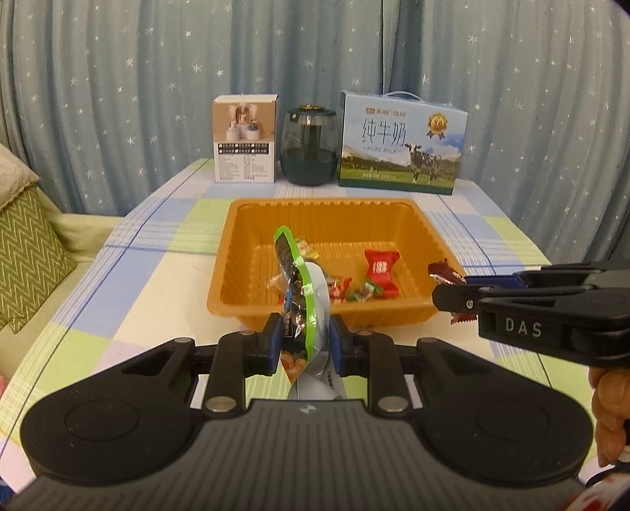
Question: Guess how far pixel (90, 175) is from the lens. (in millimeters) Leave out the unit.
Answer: 859

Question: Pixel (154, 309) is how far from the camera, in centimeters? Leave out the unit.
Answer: 31.5

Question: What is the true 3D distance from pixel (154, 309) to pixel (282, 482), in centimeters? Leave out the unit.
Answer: 33.1

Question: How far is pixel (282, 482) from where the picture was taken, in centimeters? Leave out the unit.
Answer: 3.9

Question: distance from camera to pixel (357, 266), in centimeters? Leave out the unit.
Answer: 39.8

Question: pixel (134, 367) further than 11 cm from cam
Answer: No

